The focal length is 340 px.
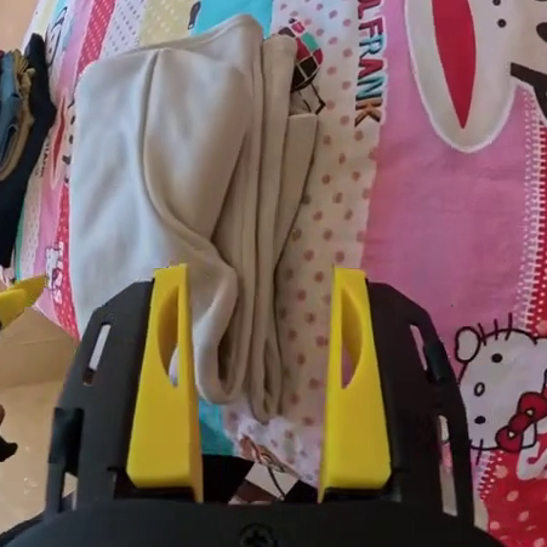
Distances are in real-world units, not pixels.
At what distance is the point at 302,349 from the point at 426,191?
14.0 centimetres

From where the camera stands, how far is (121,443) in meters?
0.062

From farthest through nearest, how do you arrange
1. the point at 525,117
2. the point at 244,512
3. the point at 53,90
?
the point at 53,90, the point at 525,117, the point at 244,512

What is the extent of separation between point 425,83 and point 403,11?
7.1 cm

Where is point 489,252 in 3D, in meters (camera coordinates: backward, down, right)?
(-0.180, -0.013, 0.129)

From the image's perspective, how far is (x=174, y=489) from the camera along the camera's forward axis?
5.8 cm

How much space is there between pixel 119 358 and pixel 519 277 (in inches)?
8.11

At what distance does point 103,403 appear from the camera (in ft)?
0.225

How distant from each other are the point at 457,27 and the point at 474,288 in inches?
7.23

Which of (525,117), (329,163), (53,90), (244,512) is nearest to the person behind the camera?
(244,512)

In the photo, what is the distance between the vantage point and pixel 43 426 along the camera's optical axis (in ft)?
3.953

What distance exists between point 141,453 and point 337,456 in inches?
1.60

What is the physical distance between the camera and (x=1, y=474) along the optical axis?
850mm

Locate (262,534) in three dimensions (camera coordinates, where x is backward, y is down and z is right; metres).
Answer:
(-0.045, 0.042, -0.001)

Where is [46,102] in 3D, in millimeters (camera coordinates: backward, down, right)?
(-562, -363, -471)

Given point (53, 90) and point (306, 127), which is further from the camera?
point (53, 90)

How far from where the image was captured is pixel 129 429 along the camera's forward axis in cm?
6.4

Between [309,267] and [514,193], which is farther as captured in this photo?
[309,267]

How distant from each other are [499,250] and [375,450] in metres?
0.168

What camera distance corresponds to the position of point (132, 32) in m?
0.391

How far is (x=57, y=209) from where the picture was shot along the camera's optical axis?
51.5 centimetres

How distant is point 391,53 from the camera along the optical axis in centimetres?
21.7
